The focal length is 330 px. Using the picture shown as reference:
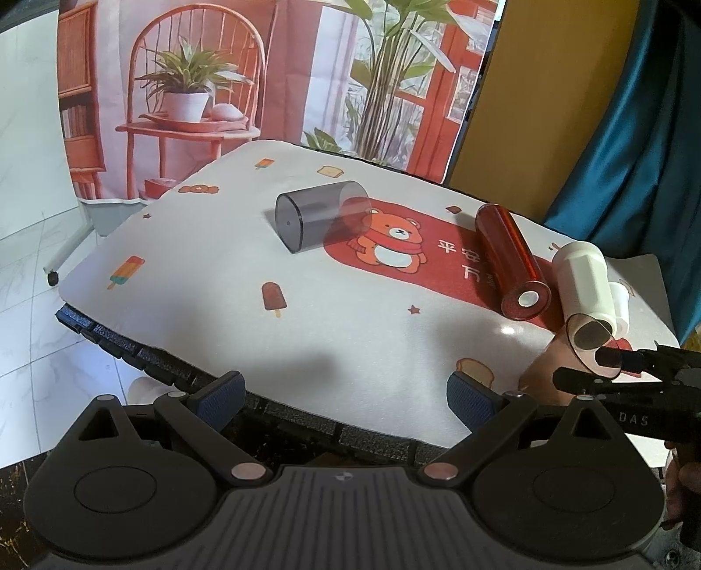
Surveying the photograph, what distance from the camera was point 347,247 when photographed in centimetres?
38.9

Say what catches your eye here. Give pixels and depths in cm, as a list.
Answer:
- translucent grey cup (319, 217): 33.7 cm
- table (197, 262): 32.1 cm

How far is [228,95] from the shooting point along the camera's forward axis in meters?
0.675

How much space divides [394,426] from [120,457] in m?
0.216

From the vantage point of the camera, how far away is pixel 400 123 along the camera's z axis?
2.351ft

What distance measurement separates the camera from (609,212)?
0.515m

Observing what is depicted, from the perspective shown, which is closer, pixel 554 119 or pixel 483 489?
pixel 483 489

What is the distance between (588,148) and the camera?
0.459 metres

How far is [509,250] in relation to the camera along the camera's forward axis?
1.228 feet

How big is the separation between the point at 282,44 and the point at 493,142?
549 mm

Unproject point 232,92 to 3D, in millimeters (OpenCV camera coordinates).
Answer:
(-284, -513, 669)

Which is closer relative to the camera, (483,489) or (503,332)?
(483,489)

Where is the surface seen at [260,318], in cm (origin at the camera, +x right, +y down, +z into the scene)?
(-7.6, 1.9, 28.8)

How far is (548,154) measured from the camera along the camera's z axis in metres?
0.559

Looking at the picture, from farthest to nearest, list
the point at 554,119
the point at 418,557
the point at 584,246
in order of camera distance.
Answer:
the point at 554,119, the point at 584,246, the point at 418,557

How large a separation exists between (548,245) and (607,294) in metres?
0.239

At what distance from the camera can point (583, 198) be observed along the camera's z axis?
525 mm

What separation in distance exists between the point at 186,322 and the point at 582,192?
0.713 m
